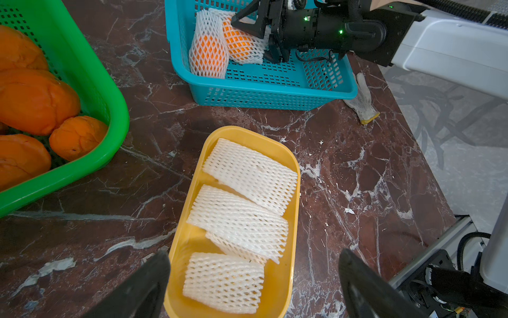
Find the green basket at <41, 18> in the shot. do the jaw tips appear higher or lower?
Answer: lower
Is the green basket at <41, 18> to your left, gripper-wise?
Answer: yep
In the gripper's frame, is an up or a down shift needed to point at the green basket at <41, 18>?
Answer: up
